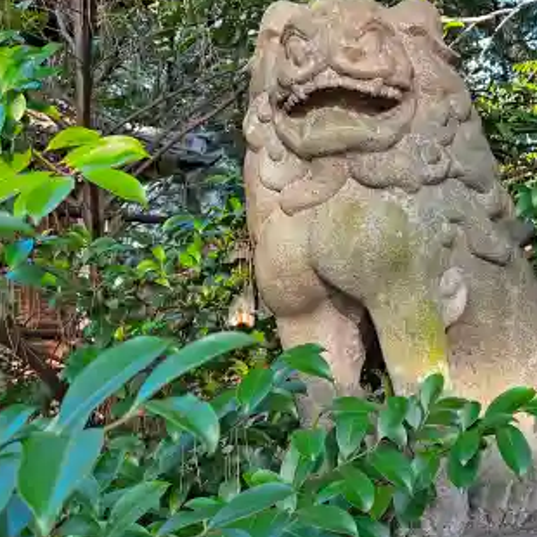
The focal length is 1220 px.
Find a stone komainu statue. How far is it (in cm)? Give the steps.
Location: (395, 231)
Opposite edges: (286, 2), (520, 522)
Size in the image = sqrt((520 - 286)^2 + (522 - 2)^2) = 570 px
Real size: about 82.2 cm
Depth = focal length * real size / size in the image = 1220 * 82.2 / 570 = 175.9 cm
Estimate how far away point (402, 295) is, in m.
1.72
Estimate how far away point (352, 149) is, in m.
1.73
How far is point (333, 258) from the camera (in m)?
1.72
